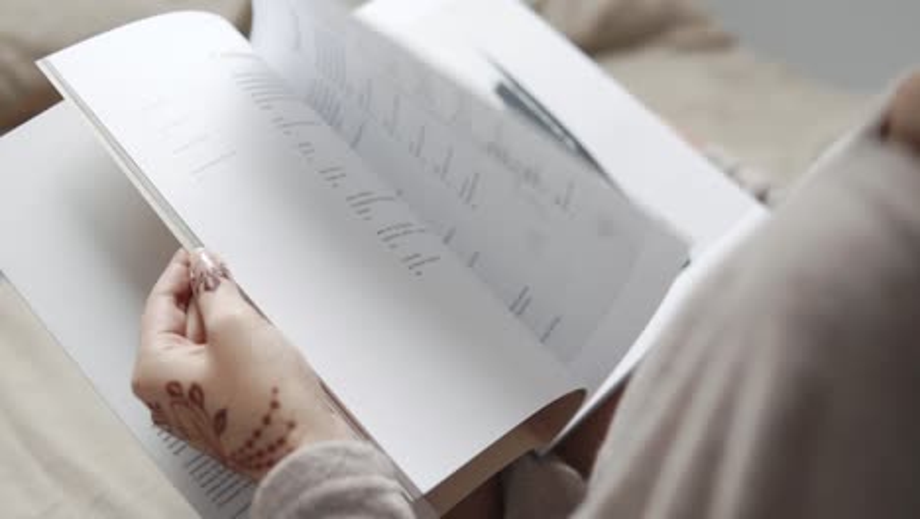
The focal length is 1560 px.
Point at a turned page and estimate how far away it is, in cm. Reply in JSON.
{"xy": [311, 238], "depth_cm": 72.2}
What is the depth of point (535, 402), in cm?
70.2
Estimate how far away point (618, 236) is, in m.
0.691
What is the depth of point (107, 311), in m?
0.720
